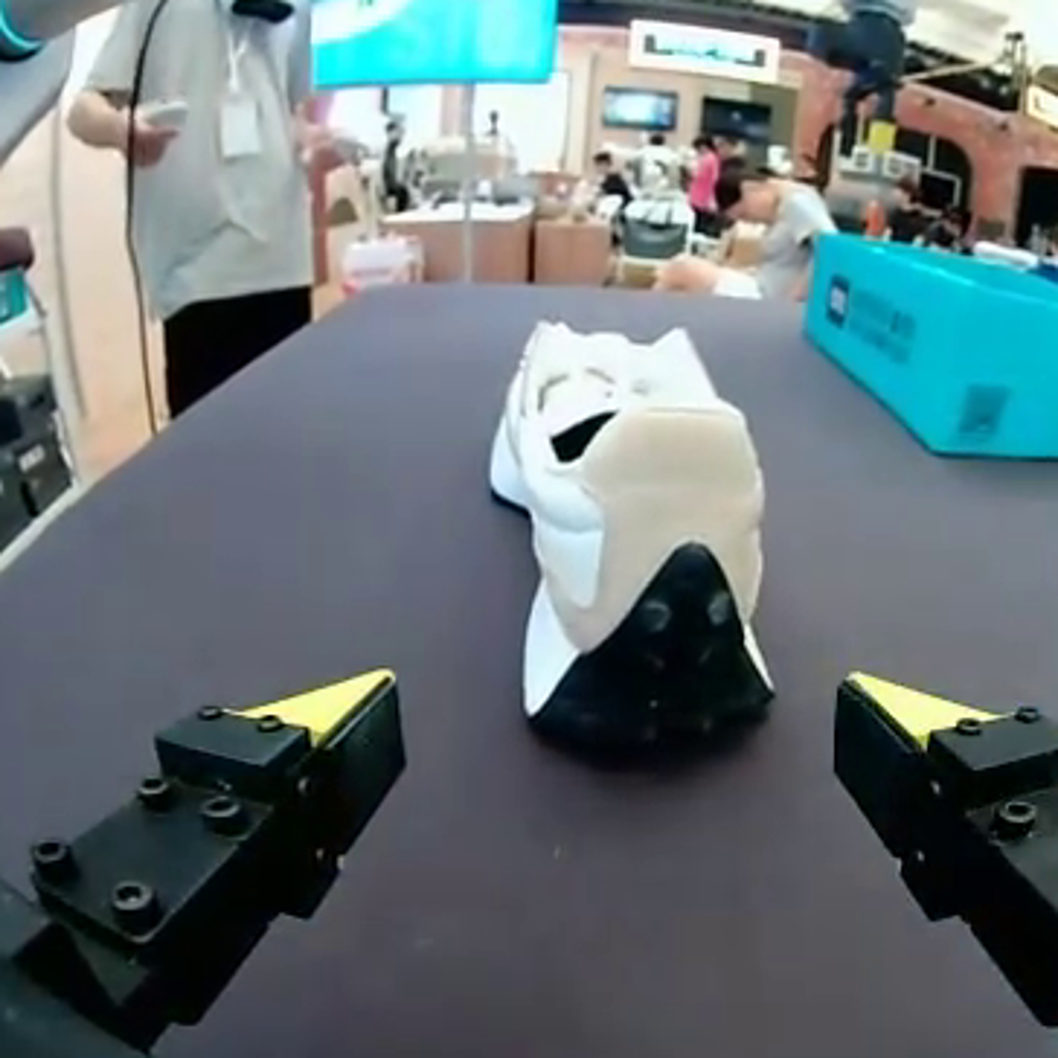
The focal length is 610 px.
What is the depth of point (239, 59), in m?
0.76
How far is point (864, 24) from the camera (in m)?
0.54
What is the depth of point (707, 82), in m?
5.70
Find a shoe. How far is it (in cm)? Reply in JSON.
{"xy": [629, 466], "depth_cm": 17.1}
